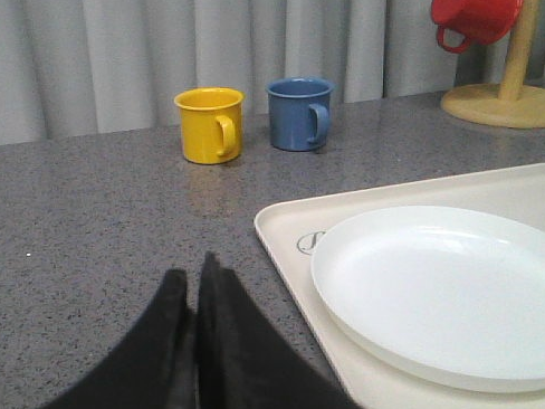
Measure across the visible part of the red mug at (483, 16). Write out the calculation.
Physical size ≈ 9.4 cm
Edges: (432, 1), (512, 25)
Apparent size = sqrt((512 - 432)^2 + (25 - 1)^2) = 84 px
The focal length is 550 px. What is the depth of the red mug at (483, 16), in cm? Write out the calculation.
Depth = focal length * physical size / apparent size = 550 * 9.4 / 84 = 61.5 cm
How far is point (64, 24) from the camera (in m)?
0.69
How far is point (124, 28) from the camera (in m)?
0.69
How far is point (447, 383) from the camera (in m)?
0.30
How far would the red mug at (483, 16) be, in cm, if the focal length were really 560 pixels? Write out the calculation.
Depth = focal length * physical size / apparent size = 560 * 9.4 / 84 = 62.7 cm
